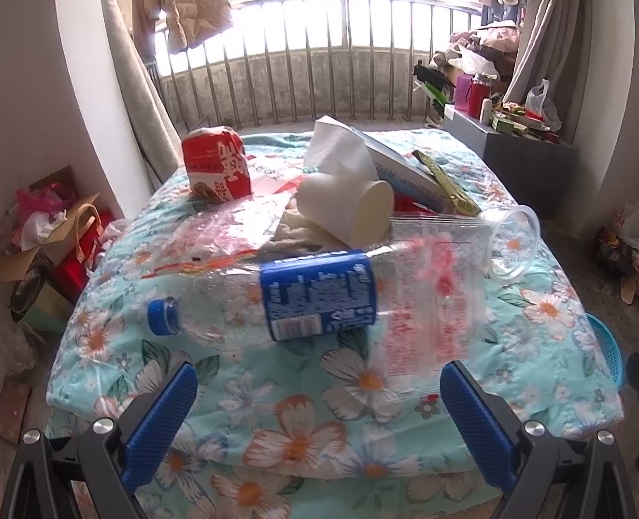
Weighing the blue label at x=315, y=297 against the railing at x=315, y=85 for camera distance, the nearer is the blue label.
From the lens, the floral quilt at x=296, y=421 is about 189 millimeters away.
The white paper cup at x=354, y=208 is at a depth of 264 millimeters.
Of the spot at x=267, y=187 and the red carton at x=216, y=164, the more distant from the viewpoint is the spot at x=267, y=187.
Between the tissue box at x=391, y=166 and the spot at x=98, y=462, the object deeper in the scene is the tissue box at x=391, y=166.
